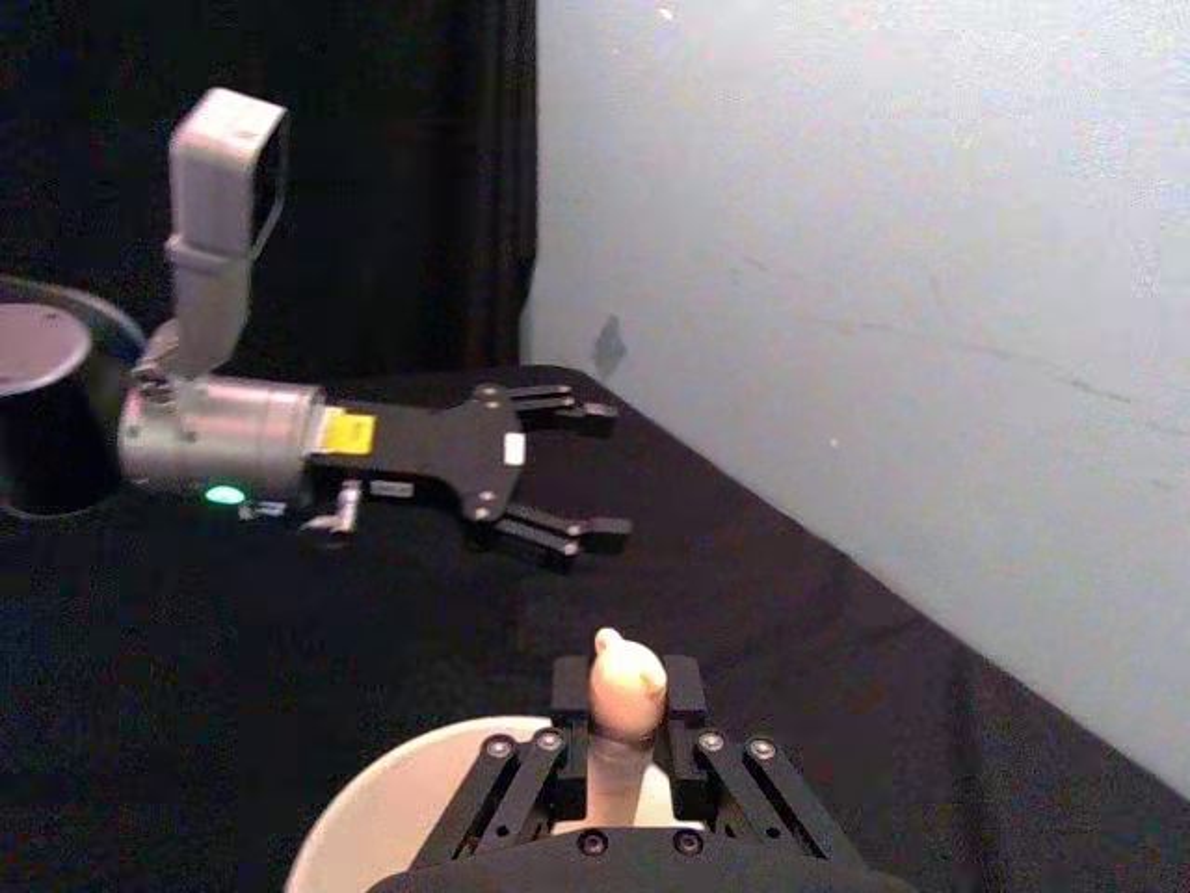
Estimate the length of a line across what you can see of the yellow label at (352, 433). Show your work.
Real size ~ 2.2 cm
Edges: (324, 429), (372, 437)
Size in pixels = sqrt((372 - 324)**2 + (437 - 429)**2) = 49 px
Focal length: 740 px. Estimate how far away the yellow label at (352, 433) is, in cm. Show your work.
Depth = focal length * real size / size in pixels = 740 * 2.2 / 49 = 33.2 cm
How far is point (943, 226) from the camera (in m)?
0.444
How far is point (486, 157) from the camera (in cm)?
88.2
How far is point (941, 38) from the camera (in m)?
0.426
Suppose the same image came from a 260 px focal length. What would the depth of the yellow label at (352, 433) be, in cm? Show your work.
Depth = focal length * real size / size in pixels = 260 * 2.2 / 49 = 11.7 cm
